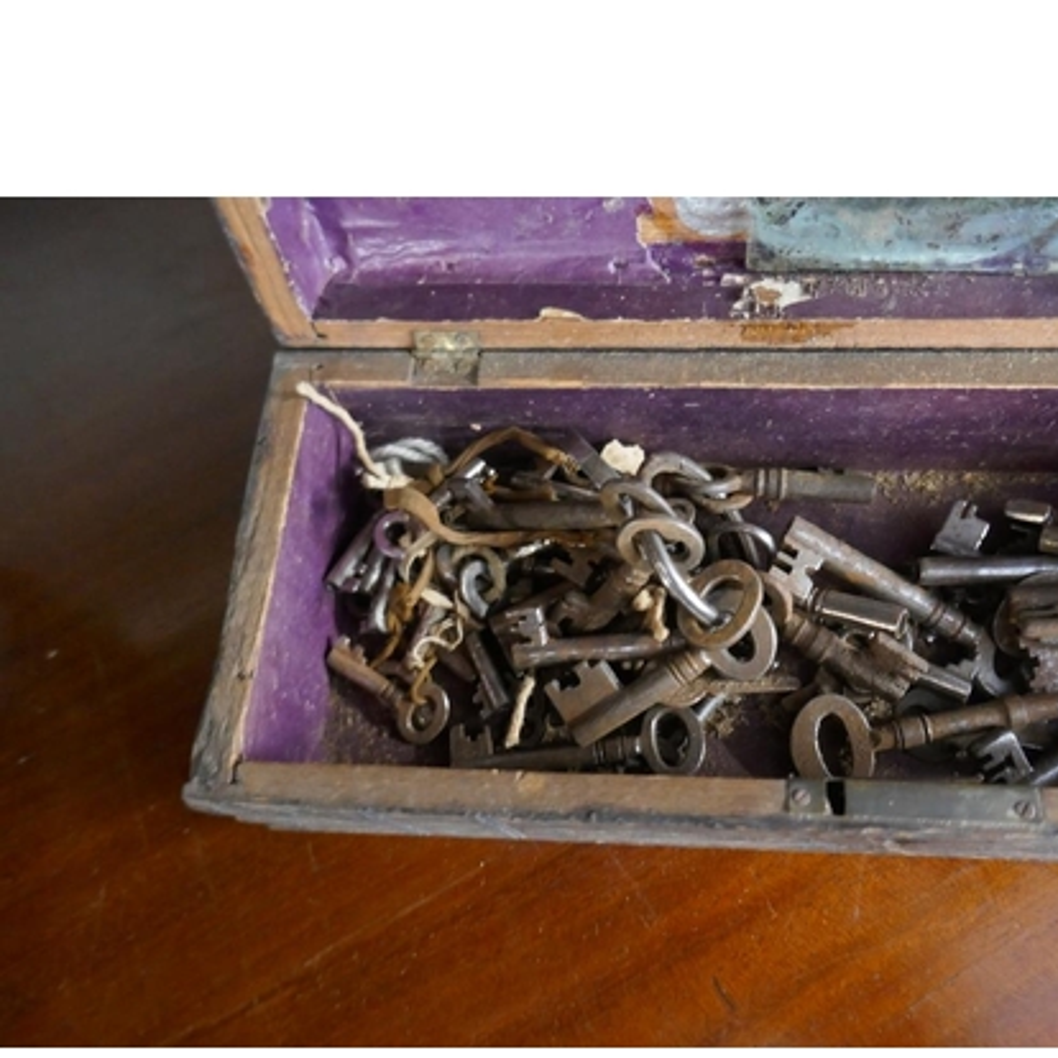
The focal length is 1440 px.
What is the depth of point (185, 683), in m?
0.41
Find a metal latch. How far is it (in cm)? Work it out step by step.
Pixel: (916, 803)
Edge pixels: (785, 798), (1041, 808)
Span in the image = sqrt((1041 - 785)^2 + (808 - 798)^2) = 256 px
Physical span ≈ 5.7 cm
Distance = focal length * physical span / span in the image = 1440 * 5.7 / 256 = 32.1 cm
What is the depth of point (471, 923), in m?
0.37
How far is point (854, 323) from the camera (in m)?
0.38
